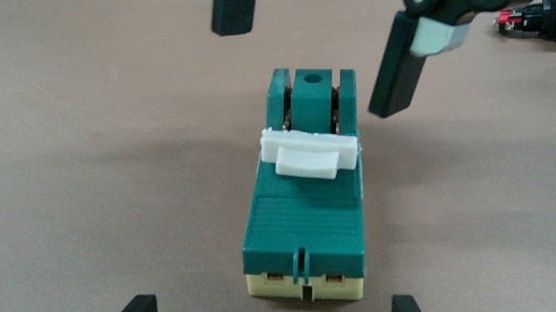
### Exceeds 1.9 cm in width: the switch @ x=307, y=214?
yes

### What's the depth of the switch @ x=307, y=214 in this frame, in cm? Round it.
around 16 cm

